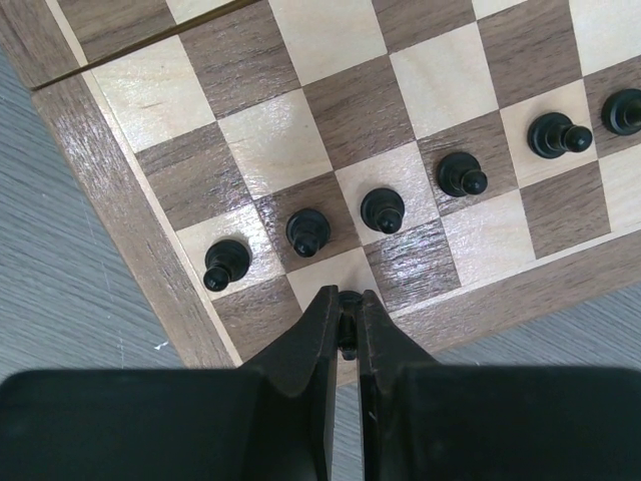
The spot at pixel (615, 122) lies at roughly 14.2cm from the camera.
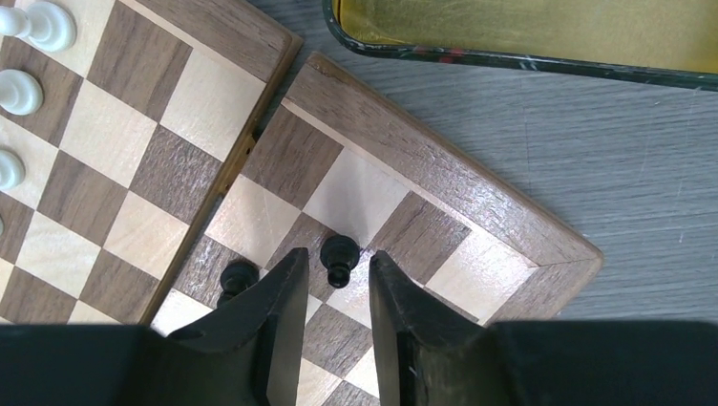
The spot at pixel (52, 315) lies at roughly 17.9cm from the camera.
